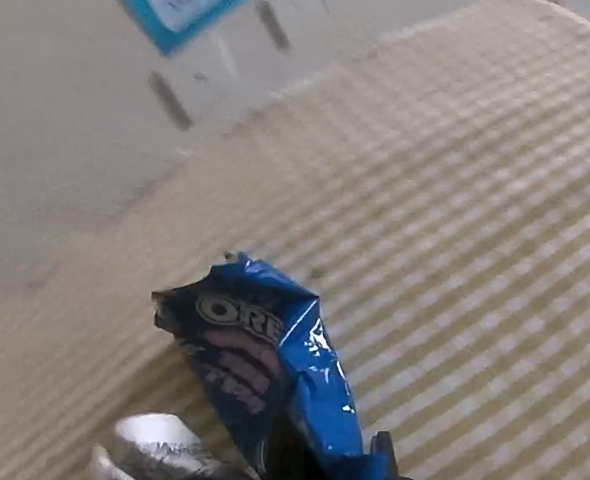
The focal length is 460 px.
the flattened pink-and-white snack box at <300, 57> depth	No flattened pink-and-white snack box in view
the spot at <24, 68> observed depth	15.3 in
